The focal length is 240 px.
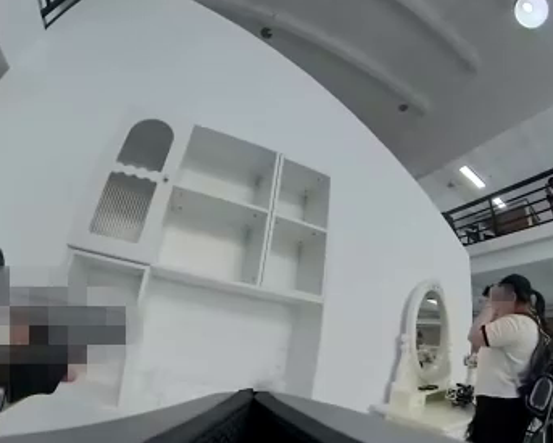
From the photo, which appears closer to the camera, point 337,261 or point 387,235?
point 337,261

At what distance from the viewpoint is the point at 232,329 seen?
982 millimetres

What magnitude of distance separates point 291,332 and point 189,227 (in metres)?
0.688

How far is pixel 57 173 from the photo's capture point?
86.4 cm

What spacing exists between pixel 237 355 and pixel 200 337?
0.186 m

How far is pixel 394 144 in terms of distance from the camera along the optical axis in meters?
4.661

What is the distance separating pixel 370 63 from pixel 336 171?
377.9cm

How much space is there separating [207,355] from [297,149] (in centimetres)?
121.8

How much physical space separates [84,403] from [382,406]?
57.20 inches

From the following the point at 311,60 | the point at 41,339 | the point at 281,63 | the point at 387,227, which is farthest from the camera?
the point at 311,60

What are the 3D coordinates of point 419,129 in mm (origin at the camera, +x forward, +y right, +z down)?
(4740, 2929, -1975)

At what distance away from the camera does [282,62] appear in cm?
177.2

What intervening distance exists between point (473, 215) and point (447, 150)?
1.387 m

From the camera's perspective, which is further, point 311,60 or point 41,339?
point 311,60

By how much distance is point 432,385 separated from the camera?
1.212 metres

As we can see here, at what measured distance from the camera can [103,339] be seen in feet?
0.432

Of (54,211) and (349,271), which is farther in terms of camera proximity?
(349,271)

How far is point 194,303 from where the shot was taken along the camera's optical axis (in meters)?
0.957

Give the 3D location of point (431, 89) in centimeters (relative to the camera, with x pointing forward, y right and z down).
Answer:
(406.8, 283.2, -253.4)

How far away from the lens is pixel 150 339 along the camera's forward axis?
832 mm

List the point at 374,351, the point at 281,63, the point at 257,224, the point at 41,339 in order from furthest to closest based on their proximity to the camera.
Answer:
the point at 281,63 > the point at 374,351 > the point at 257,224 > the point at 41,339

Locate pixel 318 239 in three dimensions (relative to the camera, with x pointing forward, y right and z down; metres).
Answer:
(1.107, 0.190, 0.077)

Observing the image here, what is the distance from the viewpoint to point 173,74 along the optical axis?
1311mm
